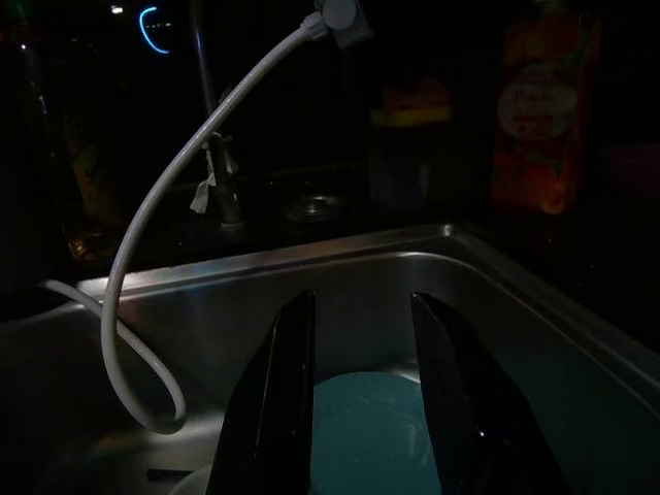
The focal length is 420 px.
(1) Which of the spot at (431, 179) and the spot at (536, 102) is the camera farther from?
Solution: the spot at (431, 179)
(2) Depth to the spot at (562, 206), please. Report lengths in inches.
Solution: 17.5 inches
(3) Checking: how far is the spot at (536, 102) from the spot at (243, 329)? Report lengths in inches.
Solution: 15.2 inches
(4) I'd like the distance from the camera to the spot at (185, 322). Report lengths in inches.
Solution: 17.7 inches
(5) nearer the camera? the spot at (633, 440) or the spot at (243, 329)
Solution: the spot at (633, 440)
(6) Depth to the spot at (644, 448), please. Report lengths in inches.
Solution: 10.2 inches
